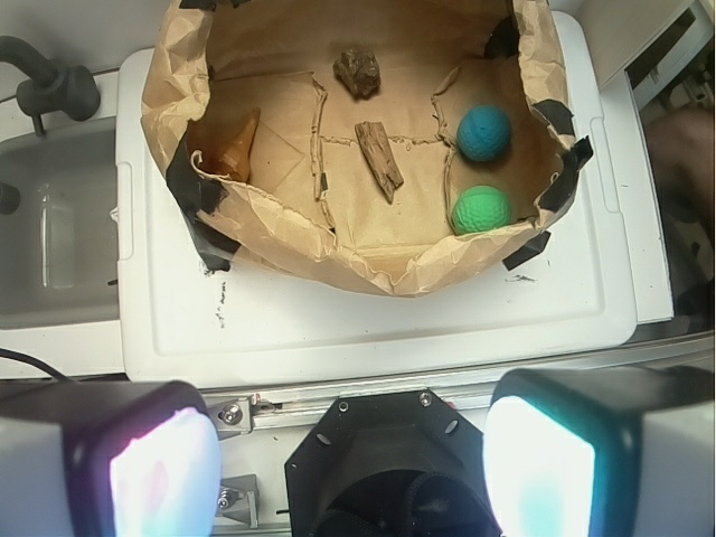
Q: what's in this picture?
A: An open brown paper bag with a few small objects in it sits on a white plastic lid, seen from above with a gripper at the bottom of the frame.
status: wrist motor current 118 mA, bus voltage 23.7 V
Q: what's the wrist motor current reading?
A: The wrist motor current is 118 mA.
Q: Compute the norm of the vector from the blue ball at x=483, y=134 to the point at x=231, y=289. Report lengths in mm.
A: It comes to 228 mm.
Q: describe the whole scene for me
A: A cut-down paper bag patched with black tape rests on a white lid and holds two dimpled balls, a rock-like lump, a piece of what looks like wood or bark, and an orange-brown object. There's a grey sink with a dark faucet on the left. Two glowing gripper fingers and a black mount fill the bottom edge.
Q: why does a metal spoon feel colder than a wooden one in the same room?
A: Metal conducts heat away from your hand faster than wood does.
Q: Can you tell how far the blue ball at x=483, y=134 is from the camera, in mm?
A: It's 271 mm away.
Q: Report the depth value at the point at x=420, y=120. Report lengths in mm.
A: 306 mm from the camera.
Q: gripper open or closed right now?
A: It's open, with a wide gap between the two fingers.
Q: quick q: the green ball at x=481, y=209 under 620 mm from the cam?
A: Yes
